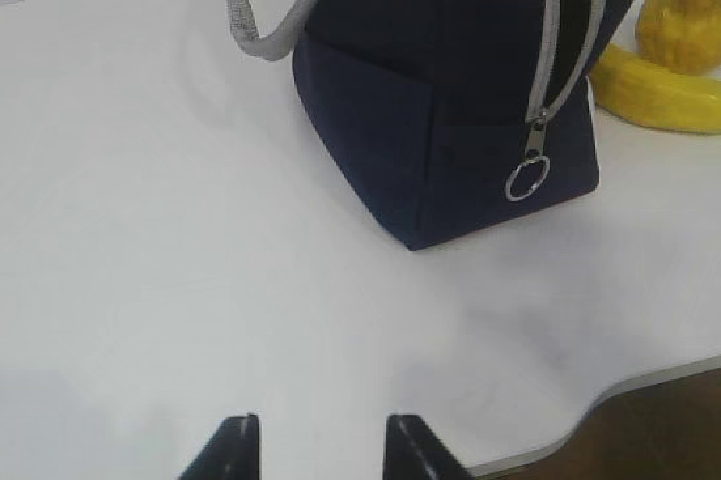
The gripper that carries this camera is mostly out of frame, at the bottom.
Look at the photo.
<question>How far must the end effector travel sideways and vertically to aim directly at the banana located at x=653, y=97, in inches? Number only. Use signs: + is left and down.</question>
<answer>-9.2, -1.5</answer>
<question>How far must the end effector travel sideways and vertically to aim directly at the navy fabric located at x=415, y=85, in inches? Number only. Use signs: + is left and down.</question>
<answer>-2.1, -2.1</answer>
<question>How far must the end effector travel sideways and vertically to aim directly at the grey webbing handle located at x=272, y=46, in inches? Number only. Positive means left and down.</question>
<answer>+1.0, -2.8</answer>
